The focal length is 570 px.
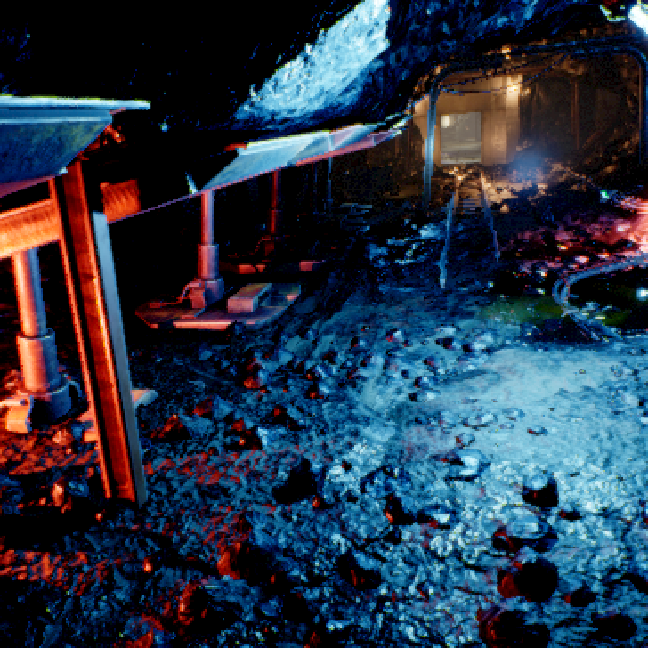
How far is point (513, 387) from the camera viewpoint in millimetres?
4896

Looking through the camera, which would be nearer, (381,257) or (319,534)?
(319,534)

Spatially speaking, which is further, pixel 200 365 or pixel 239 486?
pixel 200 365

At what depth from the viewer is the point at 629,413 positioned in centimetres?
426

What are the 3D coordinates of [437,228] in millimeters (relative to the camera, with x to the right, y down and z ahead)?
(2405, -1995, 12232)

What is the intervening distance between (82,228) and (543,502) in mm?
2991

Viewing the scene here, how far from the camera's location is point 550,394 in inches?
185

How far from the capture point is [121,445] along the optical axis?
3.35 m

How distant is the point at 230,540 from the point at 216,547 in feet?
0.29

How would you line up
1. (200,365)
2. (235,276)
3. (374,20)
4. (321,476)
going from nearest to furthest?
1. (374,20)
2. (321,476)
3. (200,365)
4. (235,276)

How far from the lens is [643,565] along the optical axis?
9.01ft

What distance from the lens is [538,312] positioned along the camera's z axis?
23.2ft

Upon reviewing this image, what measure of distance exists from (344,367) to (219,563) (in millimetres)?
2952

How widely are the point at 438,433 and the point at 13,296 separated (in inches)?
219

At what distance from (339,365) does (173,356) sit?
171 centimetres

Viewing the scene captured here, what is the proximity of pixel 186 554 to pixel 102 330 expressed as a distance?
1327mm

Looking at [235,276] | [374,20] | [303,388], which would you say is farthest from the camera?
[235,276]

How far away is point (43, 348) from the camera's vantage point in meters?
4.47

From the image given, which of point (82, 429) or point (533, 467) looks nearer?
point (533, 467)

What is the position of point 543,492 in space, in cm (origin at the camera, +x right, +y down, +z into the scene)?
(131, 101, 334)

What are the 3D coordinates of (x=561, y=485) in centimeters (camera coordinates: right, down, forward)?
(149, 102, 352)

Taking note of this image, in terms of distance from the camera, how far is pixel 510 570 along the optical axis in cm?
276

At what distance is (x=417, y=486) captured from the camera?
3.65 metres
